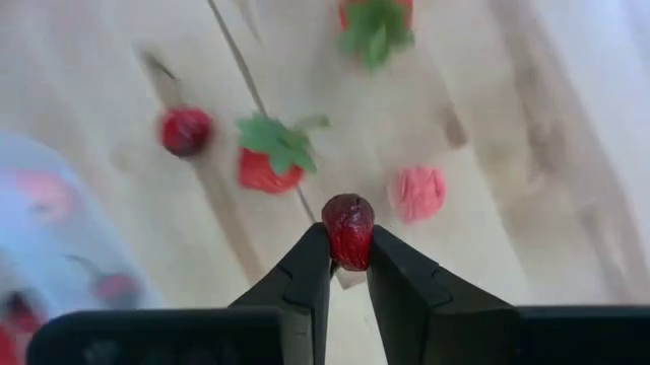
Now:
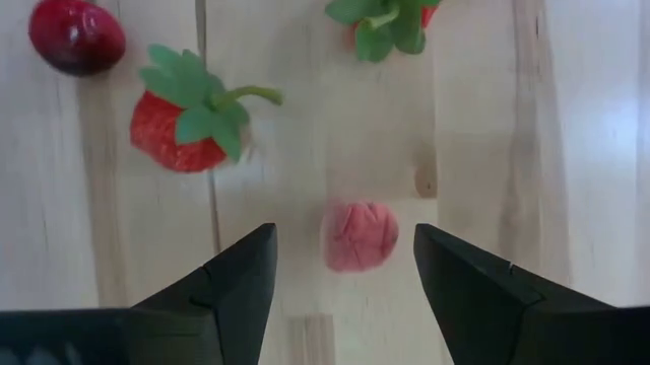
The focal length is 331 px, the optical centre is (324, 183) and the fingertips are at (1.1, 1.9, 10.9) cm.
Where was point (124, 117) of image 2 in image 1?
[227, 169]
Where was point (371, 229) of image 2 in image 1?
[424, 184]
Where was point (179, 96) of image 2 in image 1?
[263, 146]
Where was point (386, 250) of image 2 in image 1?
[441, 196]
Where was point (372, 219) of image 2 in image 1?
[422, 178]
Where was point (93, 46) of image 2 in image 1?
[200, 134]
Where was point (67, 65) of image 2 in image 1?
[183, 151]
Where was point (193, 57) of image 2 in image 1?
[258, 114]
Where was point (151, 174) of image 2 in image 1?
[262, 202]
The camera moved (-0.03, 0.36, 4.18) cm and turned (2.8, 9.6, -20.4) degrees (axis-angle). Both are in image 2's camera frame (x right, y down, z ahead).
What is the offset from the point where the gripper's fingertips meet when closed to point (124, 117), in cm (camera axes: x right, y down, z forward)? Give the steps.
Match in image 1: (227, 169)
Lens distortion: small
Without the rotation = (227, 169) rotated by (-2.8, -9.6, 20.4) degrees = (174, 139)
Shift in x = 174 - 124 = 50 px
Pixels from centre = 174 - 324 = -150 px
Depth = (focal length × move right - pixels from centre × move ahead) / shift = (331 × (-0.03) - (-150) × 4.18) / 50 = (-9.93 - (-627)) / 50 = 617.07 / 50 = 12.3 cm
Right of the camera = (x - centre x) × depth / focal length = (124 - 324) × 12.3 / 331 = -7.4 cm
Down from the camera = (y - centre y) × depth / focal length = (117 - 183) × 12.3 / 331 = -2.5 cm
From the fingertips = (right, down, depth) - fingertips = (-7.4, -2.5, 12.3) - (1.1, 1.9, 10.9) = (-8.5, -4.4, 1.4) cm
Between the fingers? no
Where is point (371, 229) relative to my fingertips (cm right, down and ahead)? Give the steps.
Match in image 1: (424, 184)
Lens distortion: small
Without the rotation = (424, 184) rotated by (-2.8, -9.6, 20.4) degrees = (358, 224)
Shift in x = 358 - 371 = -13 px
Pixels from centre = 358 - 324 = 34 px
Depth = (focal length × move right - pixels from centre × move ahead) / shift = (331 × (-0.03) - 34 × 4.18) / (-13) = (-9.93 - 142.12) / (-13) = -152.05 / (-13) = 11.7 cm
Right of the camera = (x - centre x) × depth / focal length = (371 - 324) × 11.7 / 331 = 1.7 cm
Down from the camera = (y - centre y) × depth / focal length = (229 - 183) × 11.7 / 331 = 1.6 cm
From the fingertips = (right, down, depth) - fingertips = (1.7, 1.6, 11.7) - (1.1, 1.9, 10.9) = (0.6, -0.3, 0.8) cm
Between the fingers? maybe
